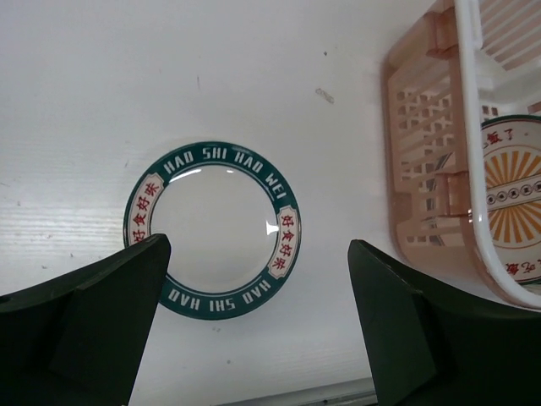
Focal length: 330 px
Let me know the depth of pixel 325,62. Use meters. Around 0.470 m.
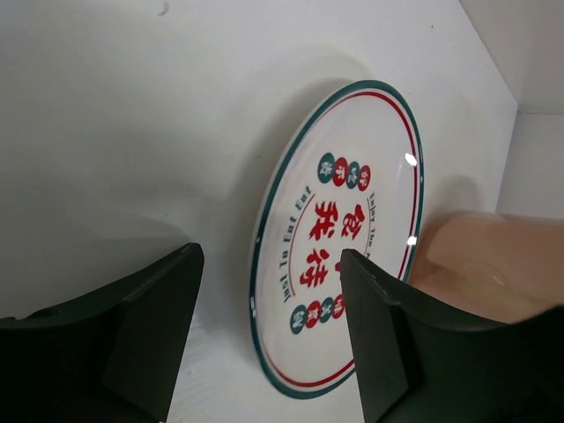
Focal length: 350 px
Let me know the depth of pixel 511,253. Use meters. Around 0.307 m.
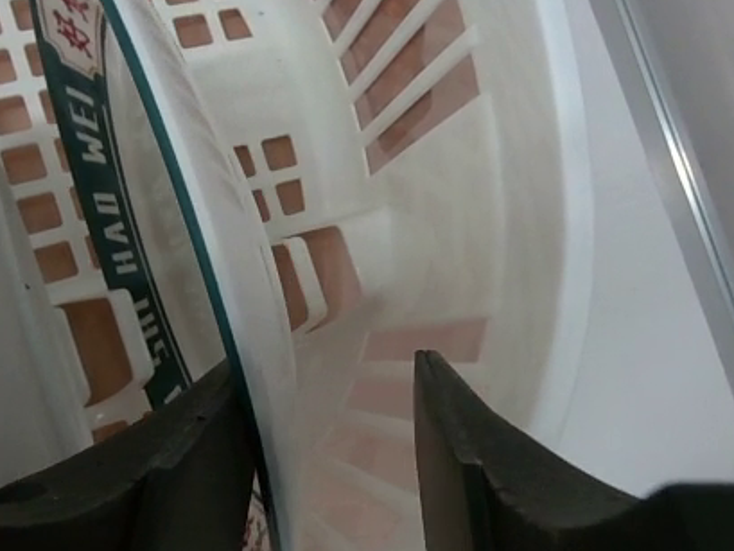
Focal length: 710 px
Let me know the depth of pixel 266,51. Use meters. Around 0.335 m.
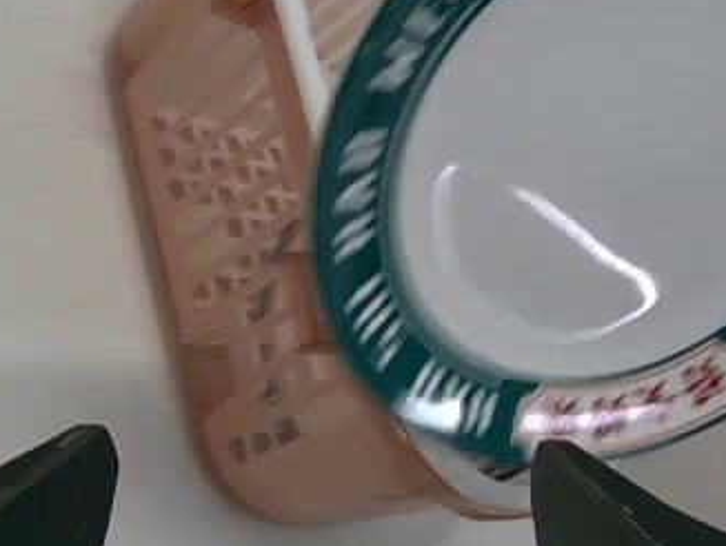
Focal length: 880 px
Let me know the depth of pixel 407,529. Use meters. Around 0.614 m.
